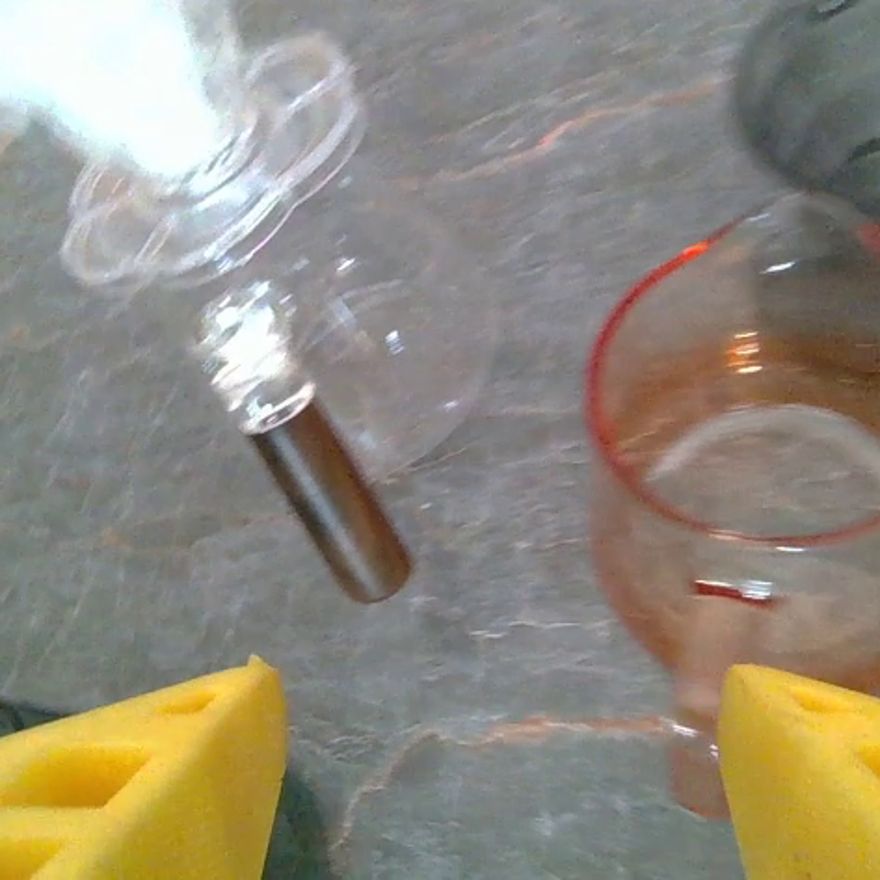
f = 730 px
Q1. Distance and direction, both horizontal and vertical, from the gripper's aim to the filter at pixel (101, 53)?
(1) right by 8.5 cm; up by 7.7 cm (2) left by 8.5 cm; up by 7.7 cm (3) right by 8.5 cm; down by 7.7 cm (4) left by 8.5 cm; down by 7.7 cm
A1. 2

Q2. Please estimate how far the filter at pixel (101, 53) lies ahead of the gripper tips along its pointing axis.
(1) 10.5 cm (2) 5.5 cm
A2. 1

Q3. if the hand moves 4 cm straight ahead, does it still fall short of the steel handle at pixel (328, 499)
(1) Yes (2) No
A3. 1

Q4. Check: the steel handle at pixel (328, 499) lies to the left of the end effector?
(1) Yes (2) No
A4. 1

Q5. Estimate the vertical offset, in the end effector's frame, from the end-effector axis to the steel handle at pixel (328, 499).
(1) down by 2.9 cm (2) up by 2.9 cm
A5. 1

